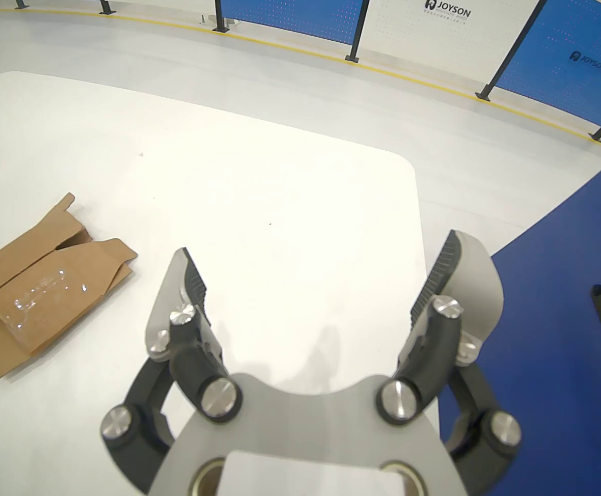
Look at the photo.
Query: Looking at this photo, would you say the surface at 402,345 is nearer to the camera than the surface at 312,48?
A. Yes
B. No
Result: A.
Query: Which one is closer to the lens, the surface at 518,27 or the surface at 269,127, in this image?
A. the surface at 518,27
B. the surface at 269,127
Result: B.
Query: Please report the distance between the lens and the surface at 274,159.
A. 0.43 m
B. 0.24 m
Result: A.
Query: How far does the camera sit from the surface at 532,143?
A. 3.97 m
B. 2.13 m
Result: B.
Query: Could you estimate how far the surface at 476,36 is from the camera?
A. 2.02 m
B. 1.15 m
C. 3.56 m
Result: A.
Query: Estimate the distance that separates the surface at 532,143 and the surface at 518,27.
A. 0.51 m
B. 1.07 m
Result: B.
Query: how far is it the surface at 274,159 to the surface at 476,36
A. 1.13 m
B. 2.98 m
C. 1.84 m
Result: B.
